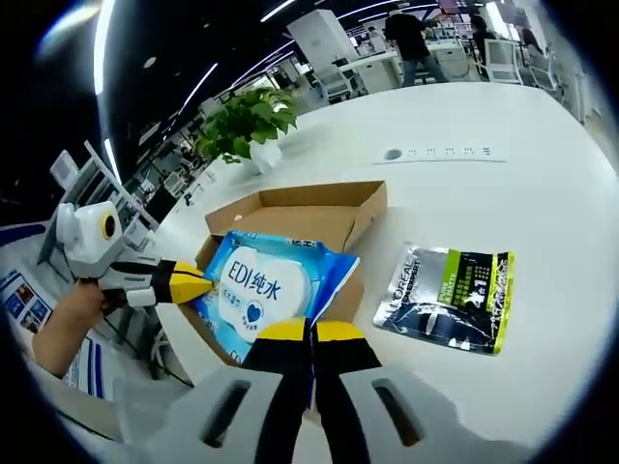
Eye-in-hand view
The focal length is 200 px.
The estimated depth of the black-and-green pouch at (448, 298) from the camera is 18.1 centimetres.
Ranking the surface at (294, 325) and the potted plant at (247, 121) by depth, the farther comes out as the potted plant at (247, 121).
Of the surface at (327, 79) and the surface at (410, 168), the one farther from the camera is the surface at (327, 79).
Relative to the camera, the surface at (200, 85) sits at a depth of 418.8 centimetres.
